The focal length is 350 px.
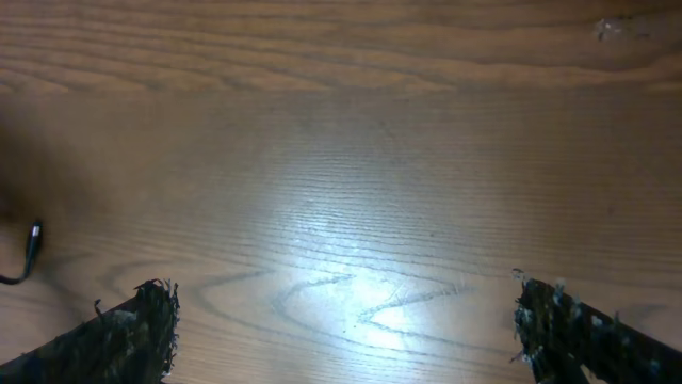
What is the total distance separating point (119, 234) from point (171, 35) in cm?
22.1

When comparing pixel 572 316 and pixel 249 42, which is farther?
pixel 249 42

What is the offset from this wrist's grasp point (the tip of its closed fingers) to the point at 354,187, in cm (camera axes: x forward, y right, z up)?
(22.8, 1.6, 3.8)

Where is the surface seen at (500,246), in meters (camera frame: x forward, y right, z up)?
(0.311, 0.147, -0.051)

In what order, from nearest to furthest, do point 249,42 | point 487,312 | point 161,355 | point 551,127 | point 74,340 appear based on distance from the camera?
point 74,340 < point 161,355 < point 551,127 < point 249,42 < point 487,312

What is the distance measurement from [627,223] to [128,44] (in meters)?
0.48

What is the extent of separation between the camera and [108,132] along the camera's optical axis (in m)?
0.35

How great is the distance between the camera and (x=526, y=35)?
268 millimetres

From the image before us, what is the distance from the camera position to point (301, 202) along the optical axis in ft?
1.10

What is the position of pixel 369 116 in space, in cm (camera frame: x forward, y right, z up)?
(30.5, 2.8, 6.5)

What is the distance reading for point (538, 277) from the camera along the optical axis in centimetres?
31.2

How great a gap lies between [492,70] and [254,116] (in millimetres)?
210

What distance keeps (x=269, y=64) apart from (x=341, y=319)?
26.0 cm

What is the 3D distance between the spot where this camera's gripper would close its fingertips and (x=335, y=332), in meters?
0.29

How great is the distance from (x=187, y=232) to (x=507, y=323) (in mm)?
335

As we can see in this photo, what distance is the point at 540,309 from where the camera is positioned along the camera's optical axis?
0.264 ft

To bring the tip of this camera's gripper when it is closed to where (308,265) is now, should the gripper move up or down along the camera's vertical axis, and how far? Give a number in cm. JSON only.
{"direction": "down", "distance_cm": 4.1}

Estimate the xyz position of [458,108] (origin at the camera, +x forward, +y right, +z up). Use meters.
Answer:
(0.290, 0.102, 0.069)

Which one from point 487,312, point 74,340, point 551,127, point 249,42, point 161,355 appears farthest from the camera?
point 487,312

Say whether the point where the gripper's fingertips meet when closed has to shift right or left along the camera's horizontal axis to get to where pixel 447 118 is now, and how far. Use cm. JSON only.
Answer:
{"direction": "right", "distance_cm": 9.3}

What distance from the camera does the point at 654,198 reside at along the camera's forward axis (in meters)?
0.28

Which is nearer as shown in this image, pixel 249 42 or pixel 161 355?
pixel 161 355

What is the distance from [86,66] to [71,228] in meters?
0.18

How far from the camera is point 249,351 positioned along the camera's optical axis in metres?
0.39

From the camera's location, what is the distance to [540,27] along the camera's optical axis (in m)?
0.27

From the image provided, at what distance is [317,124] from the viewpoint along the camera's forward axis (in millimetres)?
314
